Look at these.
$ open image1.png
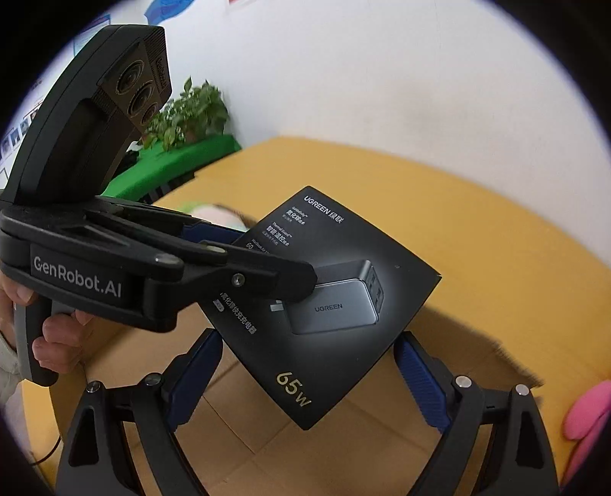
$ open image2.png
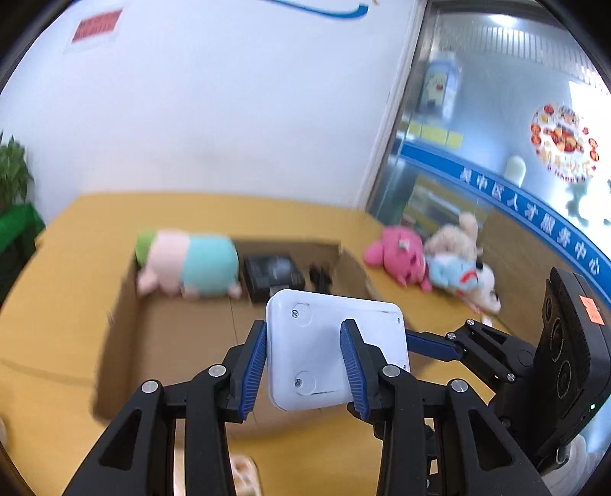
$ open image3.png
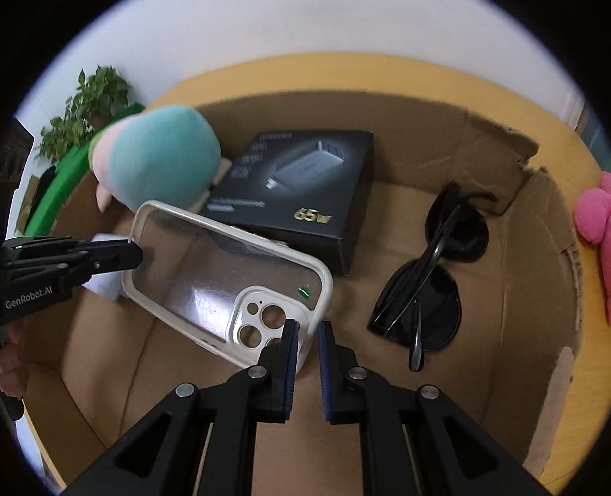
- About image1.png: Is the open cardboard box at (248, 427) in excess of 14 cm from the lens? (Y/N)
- Y
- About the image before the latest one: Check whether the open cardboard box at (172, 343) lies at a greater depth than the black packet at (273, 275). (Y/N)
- N
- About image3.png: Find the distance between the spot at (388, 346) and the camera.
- The spot at (388, 346) appears at a camera distance of 11.3 cm.
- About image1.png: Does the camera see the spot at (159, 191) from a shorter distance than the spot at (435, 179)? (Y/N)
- N
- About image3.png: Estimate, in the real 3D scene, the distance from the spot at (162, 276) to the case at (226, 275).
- The spot at (162, 276) and the case at (226, 275) sit about 5.5 cm from each other.
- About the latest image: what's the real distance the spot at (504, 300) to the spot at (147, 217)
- The real-world distance between the spot at (504, 300) and the spot at (147, 217) is approximately 25.6 cm.
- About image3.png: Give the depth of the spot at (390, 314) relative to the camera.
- The range from the camera to the spot at (390, 314) is 11.4 cm.
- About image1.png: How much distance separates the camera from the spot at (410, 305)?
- The spot at (410, 305) lies at roughly 10.3 cm from the camera.
